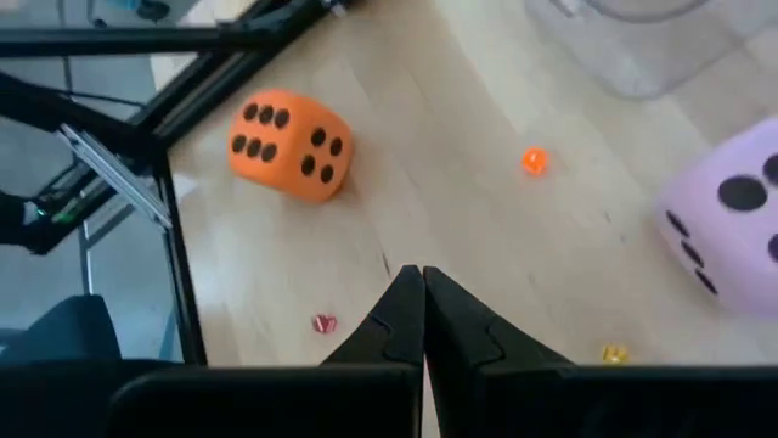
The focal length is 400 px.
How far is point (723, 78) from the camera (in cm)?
25.2
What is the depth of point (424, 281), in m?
0.095
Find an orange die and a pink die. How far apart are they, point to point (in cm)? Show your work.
Orange die: pixel (289, 150), depth ≈ 31.1 cm
Pink die: pixel (717, 206), depth ≈ 17.7 cm
Offset across the image ≈ 23.1 cm
Depth offset = 31.1 - 17.7 = 13.4 cm
Straight-line distance = sqrt(offset across the image^2 + depth offset^2) = sqrt(23.1^2 + 13.4^2) = 26.7 cm
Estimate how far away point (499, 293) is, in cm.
28.9
